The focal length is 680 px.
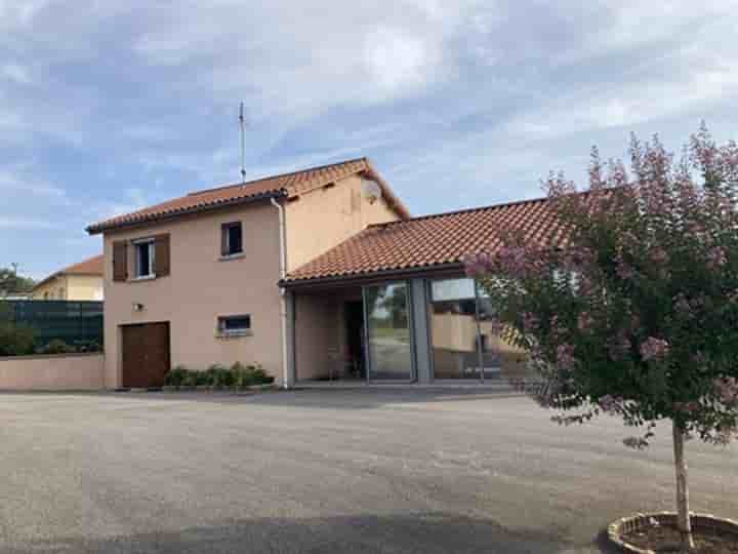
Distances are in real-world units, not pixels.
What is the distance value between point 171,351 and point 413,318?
8061 millimetres

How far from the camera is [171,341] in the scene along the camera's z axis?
20.3 m

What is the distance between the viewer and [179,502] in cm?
616

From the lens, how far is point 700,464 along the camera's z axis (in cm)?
717

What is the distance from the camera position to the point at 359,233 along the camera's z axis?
21594mm

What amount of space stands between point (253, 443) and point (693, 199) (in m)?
6.43

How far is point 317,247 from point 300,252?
781 mm

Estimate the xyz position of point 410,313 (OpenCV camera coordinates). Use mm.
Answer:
(1015, 890, 16578)

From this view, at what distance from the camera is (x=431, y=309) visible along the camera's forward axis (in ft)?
53.6

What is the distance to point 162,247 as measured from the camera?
20828mm

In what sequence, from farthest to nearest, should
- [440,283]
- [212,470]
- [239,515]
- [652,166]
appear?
[440,283] > [212,470] > [239,515] > [652,166]

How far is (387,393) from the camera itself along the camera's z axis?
15188 millimetres

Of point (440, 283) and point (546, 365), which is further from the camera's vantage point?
point (440, 283)

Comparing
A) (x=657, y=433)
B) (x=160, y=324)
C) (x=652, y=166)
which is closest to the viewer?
(x=652, y=166)

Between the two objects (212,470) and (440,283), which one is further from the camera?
(440,283)

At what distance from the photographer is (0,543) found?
5.11 m

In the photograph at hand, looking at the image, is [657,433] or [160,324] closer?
[657,433]

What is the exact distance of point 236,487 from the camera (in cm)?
663

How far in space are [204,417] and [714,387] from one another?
9546 mm

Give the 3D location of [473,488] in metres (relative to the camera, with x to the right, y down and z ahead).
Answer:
(0.99, 2.01, 6.44)

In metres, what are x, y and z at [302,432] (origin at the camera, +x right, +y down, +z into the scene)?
(-0.97, 2.27, 9.92)

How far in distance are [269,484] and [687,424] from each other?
3.94 meters

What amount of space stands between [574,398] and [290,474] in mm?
3401
